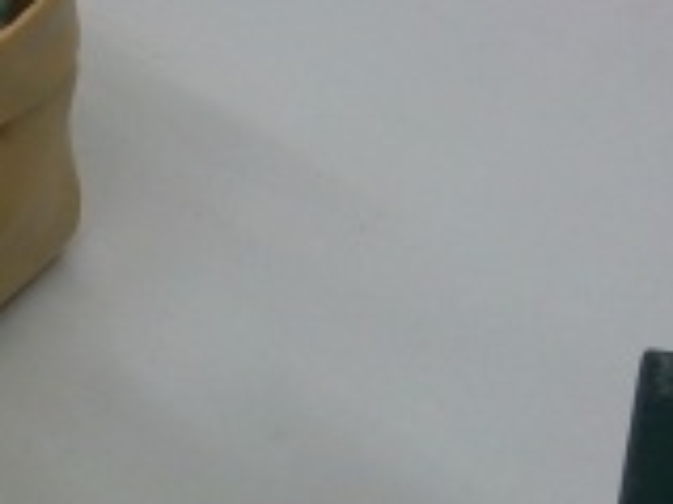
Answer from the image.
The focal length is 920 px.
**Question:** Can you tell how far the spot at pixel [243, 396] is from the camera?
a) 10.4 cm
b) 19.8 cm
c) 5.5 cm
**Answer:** b) 19.8 cm

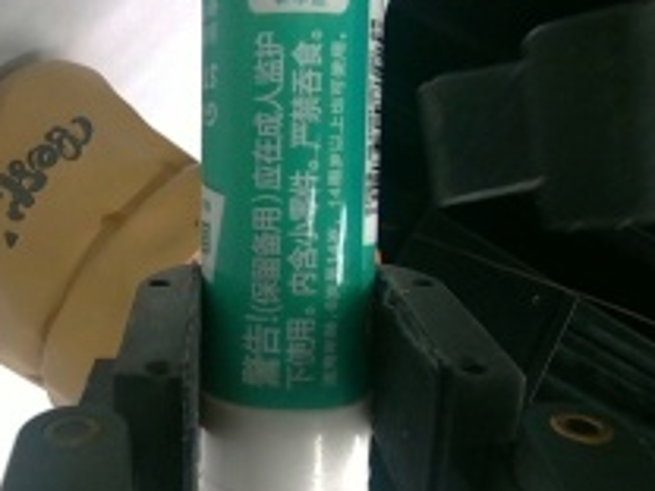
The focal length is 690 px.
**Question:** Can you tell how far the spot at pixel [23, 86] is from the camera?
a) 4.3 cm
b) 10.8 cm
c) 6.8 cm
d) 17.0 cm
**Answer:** d) 17.0 cm

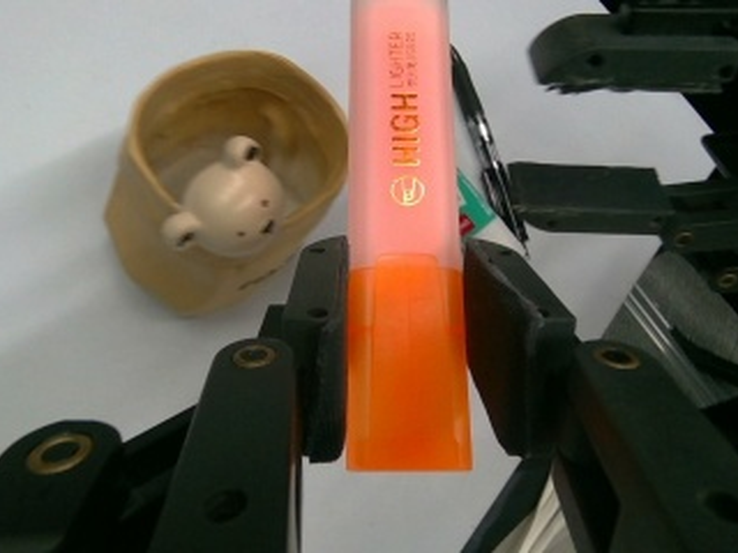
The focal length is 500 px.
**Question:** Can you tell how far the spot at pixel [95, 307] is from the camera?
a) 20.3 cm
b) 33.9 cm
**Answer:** a) 20.3 cm

